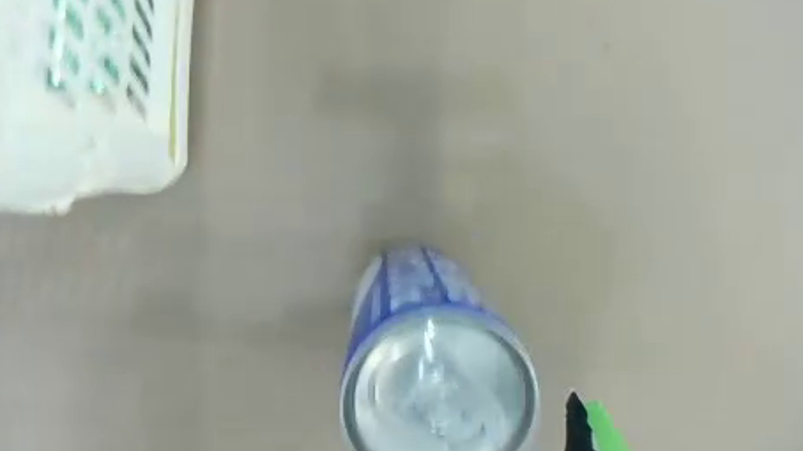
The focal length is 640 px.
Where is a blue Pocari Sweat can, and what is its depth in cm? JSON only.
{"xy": [439, 398], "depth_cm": 15.7}
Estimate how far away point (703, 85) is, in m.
0.265
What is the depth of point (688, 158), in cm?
27.1
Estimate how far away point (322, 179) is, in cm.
28.0
